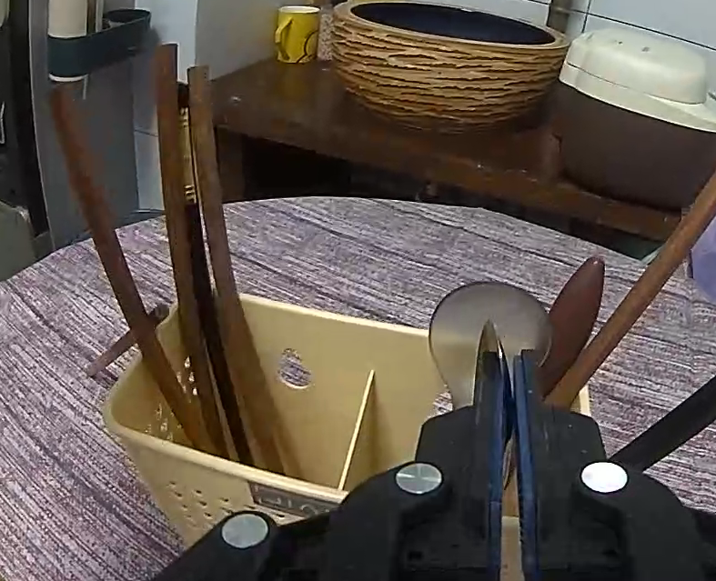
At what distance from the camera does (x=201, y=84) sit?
0.586 feet

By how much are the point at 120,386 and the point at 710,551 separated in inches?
6.26

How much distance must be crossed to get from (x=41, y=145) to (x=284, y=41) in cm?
50.9

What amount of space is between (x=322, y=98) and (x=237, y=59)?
0.24 m

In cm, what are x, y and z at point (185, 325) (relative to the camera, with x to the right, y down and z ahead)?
(-6.2, 1.3, 19.2)

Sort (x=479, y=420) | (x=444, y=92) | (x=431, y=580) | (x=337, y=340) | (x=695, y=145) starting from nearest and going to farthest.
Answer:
1. (x=431, y=580)
2. (x=479, y=420)
3. (x=337, y=340)
4. (x=695, y=145)
5. (x=444, y=92)

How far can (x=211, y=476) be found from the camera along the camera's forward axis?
0.15 meters

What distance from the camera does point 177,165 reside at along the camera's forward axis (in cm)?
17.7

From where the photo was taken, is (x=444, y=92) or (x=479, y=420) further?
(x=444, y=92)

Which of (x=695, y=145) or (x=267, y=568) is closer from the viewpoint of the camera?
(x=267, y=568)

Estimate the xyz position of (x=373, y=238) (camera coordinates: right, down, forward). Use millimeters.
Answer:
(14, -49, 528)

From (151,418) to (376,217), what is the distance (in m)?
0.41

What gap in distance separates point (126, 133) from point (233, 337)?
95.4cm

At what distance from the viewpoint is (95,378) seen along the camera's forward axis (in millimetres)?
367

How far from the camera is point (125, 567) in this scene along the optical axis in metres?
0.26

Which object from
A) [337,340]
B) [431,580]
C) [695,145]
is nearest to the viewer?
[431,580]

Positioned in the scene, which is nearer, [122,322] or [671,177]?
[122,322]

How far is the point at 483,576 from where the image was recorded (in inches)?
2.73

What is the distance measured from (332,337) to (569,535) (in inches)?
5.36

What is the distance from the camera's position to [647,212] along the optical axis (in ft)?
2.06

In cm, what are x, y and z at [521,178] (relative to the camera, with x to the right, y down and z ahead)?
(20.6, -14.2, 67.7)

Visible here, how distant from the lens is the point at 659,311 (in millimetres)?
445

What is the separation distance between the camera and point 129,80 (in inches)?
37.31
